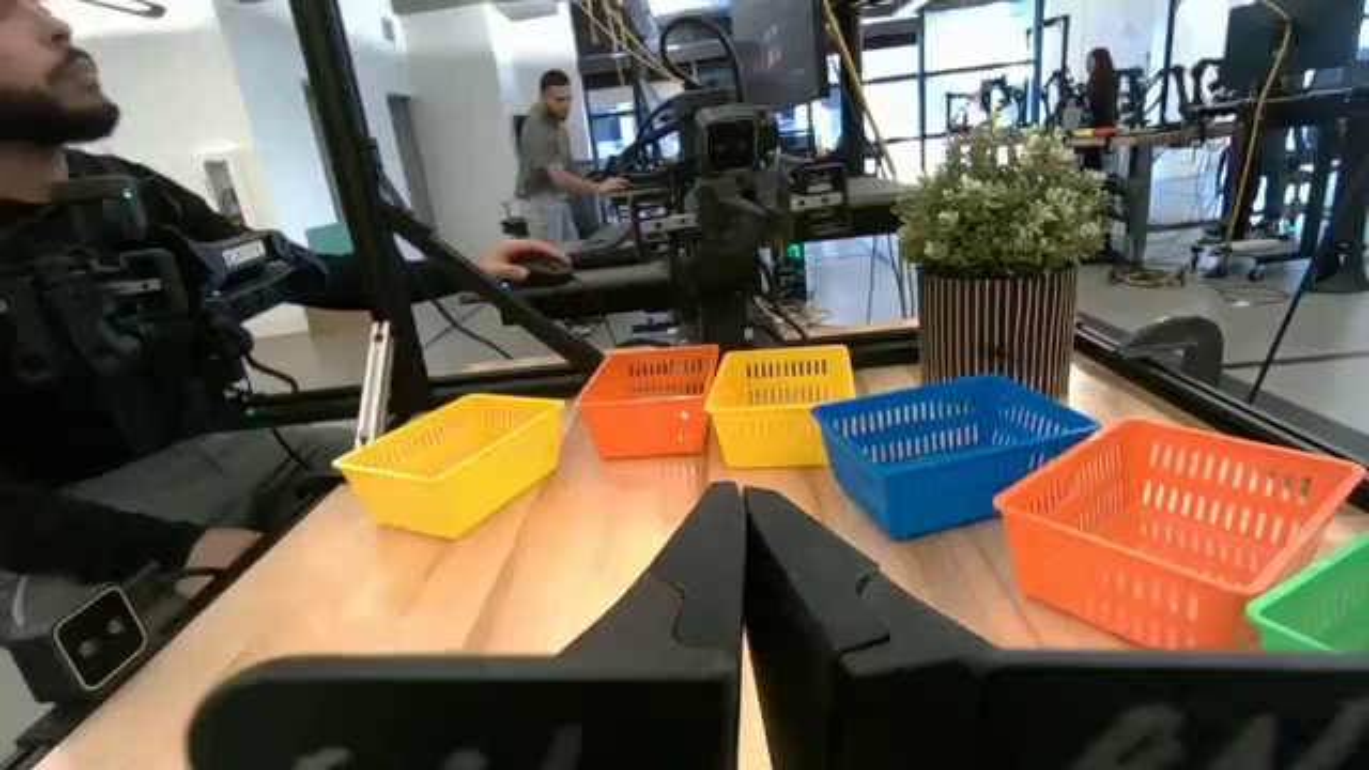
Question: Suppose the picture is shown in a mirror. Does the green basket at (1310, 617) then appear on the left?
[A] no
[B] yes
Answer: [B]

Question: Before grasping, the arm should get the green basket at (1310, 617) into the image centre. Should the camera yaw right or left?
[A] right
[B] left
Answer: [A]

